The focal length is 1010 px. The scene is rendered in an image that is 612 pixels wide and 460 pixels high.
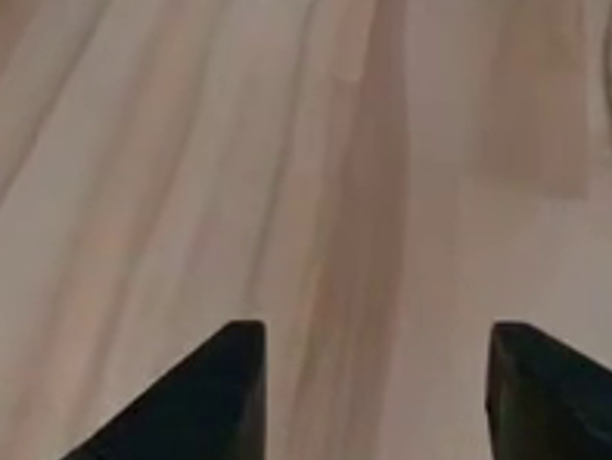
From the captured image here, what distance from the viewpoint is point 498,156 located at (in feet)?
1.277

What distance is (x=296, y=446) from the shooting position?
0.995ft

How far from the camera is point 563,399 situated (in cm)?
8.5

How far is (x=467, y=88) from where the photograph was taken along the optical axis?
41.5cm

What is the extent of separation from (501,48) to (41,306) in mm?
225

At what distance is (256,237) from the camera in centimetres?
35.6

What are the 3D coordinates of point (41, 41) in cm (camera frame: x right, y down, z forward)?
(-11.0, -7.9, 41.7)

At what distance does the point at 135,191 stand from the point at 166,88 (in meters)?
0.057

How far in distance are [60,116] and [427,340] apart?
0.548ft

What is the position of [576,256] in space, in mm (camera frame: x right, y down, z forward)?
(96, 9, 359)

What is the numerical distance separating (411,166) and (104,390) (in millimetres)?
144

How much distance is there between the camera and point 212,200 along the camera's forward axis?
0.366m

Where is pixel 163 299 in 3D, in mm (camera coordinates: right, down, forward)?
(-48, 23, 336)

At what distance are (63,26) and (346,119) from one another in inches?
5.08

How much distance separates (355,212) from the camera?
366 mm

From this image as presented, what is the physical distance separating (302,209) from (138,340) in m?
0.079

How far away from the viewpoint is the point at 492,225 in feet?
1.200

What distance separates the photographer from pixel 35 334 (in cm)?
32.3
